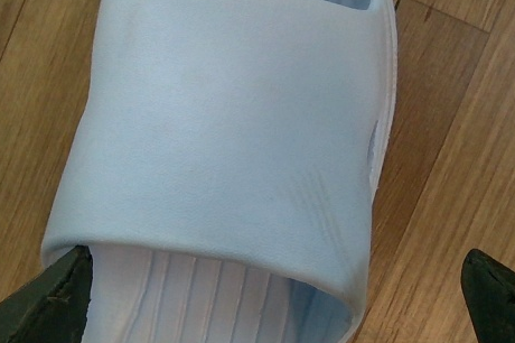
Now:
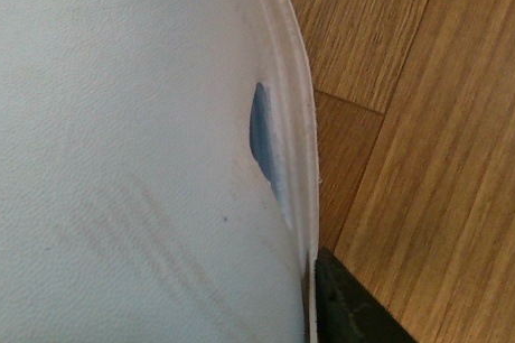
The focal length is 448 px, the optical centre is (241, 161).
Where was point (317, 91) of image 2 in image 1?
[444, 13]
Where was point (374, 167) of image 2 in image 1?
[480, 71]
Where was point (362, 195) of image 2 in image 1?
[471, 90]
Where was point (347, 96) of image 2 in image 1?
[465, 18]
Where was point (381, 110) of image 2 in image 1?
[487, 29]
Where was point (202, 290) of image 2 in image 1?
moved
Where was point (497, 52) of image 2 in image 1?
out of view
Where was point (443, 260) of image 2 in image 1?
out of view
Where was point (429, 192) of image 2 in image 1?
out of view
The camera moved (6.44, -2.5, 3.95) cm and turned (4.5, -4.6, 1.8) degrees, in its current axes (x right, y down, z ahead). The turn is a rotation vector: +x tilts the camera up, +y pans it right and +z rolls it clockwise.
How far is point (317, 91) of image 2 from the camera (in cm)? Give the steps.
Same point in image 1: (444, 13)
Lens distortion: small
With the camera's turn undone = (444, 13) rotated by (-4.5, 4.6, -1.8) degrees = (479, 39)
Parallax in x = 479 - 317 = 162 px
Pixels from centre = 479 - 241 = 238 px
Depth = (focal length * move right - pixels from centre * move ahead) / parallax = (448 * 6.44 - 238 * 3.95) / 162 = (2885.12 - 940.1) / 162 = 1945.02 / 162 = 12.0 cm
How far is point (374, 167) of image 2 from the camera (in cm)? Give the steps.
Same point in image 1: (480, 71)
Lens distortion: small
With the camera's turn undone = (480, 71) rotated by (-4.5, 4.6, -1.8) degrees = (522, 95)
Parallax in x = 522 - 374 = 148 px
Pixels from centre = 522 - 241 = 281 px
Depth = (focal length * move right - pixels from centre * move ahead) / parallax = (448 * 6.44 - 281 * 3.95) / 148 = (2885.12 - 1109.95) / 148 = 1775.17 / 148 = 12.0 cm
